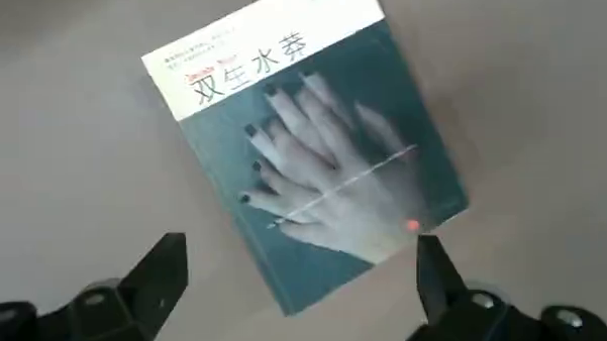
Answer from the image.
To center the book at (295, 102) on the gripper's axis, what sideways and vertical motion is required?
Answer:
left: 15 millimetres; up: 42 millimetres
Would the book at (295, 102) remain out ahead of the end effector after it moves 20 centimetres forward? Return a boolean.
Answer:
false
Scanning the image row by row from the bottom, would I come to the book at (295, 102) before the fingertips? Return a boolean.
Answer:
false
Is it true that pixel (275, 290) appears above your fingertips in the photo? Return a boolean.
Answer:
false
